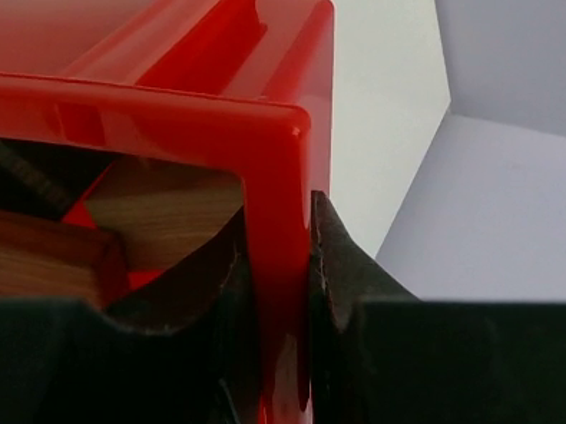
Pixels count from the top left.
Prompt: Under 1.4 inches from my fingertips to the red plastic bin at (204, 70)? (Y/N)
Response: N

